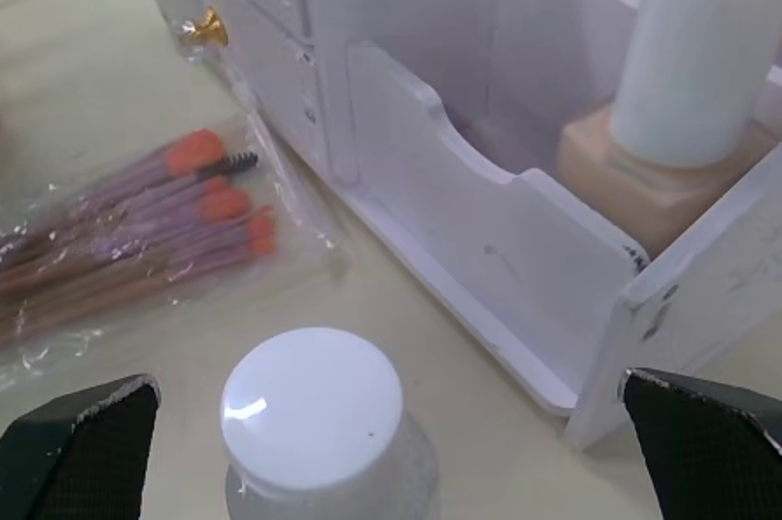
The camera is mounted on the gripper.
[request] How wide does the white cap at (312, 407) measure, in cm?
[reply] 2.2cm
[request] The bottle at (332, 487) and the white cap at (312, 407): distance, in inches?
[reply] 0.4in
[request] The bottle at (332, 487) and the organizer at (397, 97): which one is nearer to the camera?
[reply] The bottle
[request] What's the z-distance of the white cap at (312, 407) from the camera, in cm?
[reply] 8.1cm
